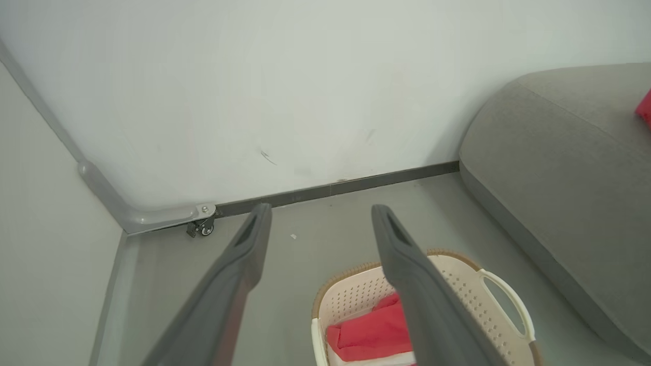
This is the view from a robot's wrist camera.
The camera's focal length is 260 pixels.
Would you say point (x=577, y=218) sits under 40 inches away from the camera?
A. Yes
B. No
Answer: A. Yes
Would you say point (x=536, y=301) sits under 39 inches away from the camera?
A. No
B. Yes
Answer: B. Yes
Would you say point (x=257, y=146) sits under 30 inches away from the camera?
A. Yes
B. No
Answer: A. Yes
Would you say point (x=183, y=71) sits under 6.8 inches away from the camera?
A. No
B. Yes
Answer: A. No
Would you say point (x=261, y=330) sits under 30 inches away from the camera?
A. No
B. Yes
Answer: B. Yes
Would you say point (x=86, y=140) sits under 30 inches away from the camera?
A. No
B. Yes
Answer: B. Yes
